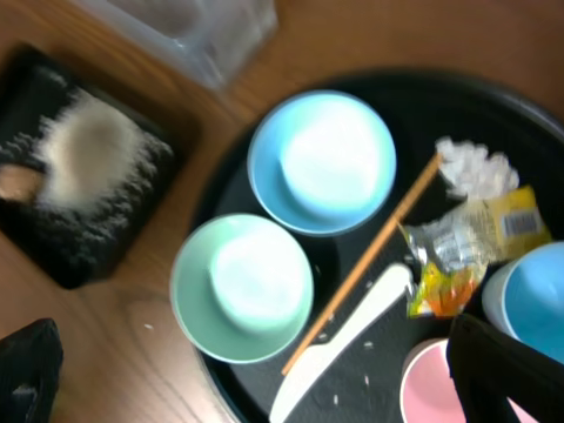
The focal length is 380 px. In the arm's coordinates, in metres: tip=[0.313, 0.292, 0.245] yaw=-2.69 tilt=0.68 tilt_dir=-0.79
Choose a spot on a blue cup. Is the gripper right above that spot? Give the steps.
Blue cup: pixel (558, 295)
Spot straight below the gripper: (328, 309)
Error right in the picture ≈ 0.153 m
Error up in the picture ≈ 0.013 m
Picture right, in the arm's axes = (cos(yaw), sin(yaw)) = (cos(-2.69), sin(-2.69)) = (-0.900, -0.436)
Picture up, in the arm's axes = (-sin(yaw), cos(yaw)) = (0.436, -0.900)
Move = error right × picture right + error up × picture up = 0.153 × (-0.900, -0.436) + 0.013 × (0.436, -0.900) = (-0.132, -0.078) m
Target = tip + move = (0.313, 0.292) + (-0.132, -0.078) = (0.181, 0.214) m
Length of the move = √((-0.132)² + (-0.078)²) = 0.153 m
Lined up (within 0.02 m)? 0.153 ≥ 0.02, so no
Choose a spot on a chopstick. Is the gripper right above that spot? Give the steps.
Chopstick: pixel (428, 174)
Spot straight below the gripper: (328, 309)
Error right in the picture ≈ 0.092 m
Error up in the picture ≈ 0.118 m
Picture right, in the arm's axes = (cos(yaw), sin(yaw)) = (cos(-2.69), sin(-2.69)) = (-0.900, -0.436)
Picture up, in the arm's axes = (-sin(yaw), cos(yaw)) = (0.436, -0.900)
Move = error right × picture right + error up × picture up = 0.092 × (-0.900, -0.436) + 0.118 × (0.436, -0.900) = (-0.031, -0.146) m
Target = tip + move = (0.313, 0.292) + (-0.031, -0.146) = (0.282, 0.146) m
Length of the move = √((-0.031)² + (-0.146)²) = 0.149 m
Lined up (within 0.02 m)? 0.149 ≥ 0.02, so no
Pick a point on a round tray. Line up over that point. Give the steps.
Round tray: pixel (434, 105)
Spot straight below the gripper: (328, 309)
Error right in the picture ≈ 0.102 m
Error up in the picture ≈ 0.182 m
Picture right, in the arm's axes = (cos(yaw), sin(yaw)) = (cos(-2.69), sin(-2.69)) = (-0.900, -0.436)
Picture up, in the arm's axes = (-sin(yaw), cos(yaw)) = (0.436, -0.900)
Move = error right × picture right + error up × picture up = 0.102 × (-0.900, -0.436) + 0.182 × (0.436, -0.900) = (-0.012, -0.208) m
Target = tip + move = (0.313, 0.292) + (-0.012, -0.208) = (0.301, 0.084) m
Length of the move = √((-0.012)² + (-0.208)²) = 0.208 m
Lined up before the move (within 0.02 m)? 0.208 ≥ 0.02, so no
